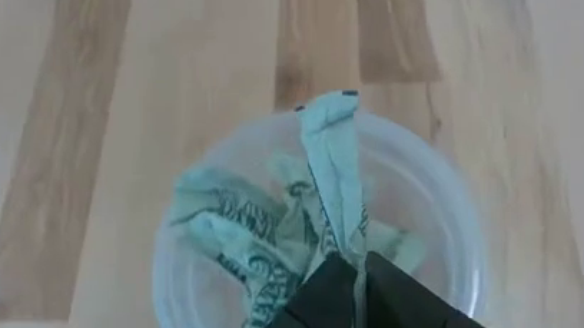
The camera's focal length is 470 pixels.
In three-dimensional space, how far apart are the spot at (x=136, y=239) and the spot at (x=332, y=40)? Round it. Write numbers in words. six inches
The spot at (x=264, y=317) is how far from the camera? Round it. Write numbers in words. five inches
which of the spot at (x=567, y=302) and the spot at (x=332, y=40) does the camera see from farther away the spot at (x=332, y=40)
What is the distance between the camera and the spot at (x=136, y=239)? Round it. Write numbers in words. eight inches
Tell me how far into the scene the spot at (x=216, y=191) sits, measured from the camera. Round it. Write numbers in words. six inches
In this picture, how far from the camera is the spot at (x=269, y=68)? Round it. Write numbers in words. ten inches
